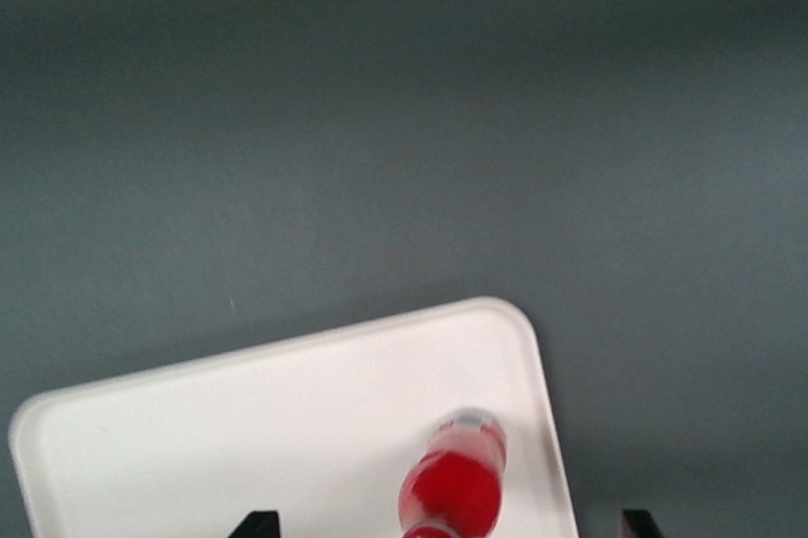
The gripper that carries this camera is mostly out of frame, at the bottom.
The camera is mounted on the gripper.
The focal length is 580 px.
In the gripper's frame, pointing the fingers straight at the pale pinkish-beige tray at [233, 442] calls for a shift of 146 mm to the left and 47 mm down.
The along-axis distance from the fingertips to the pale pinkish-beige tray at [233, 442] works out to 199 mm.
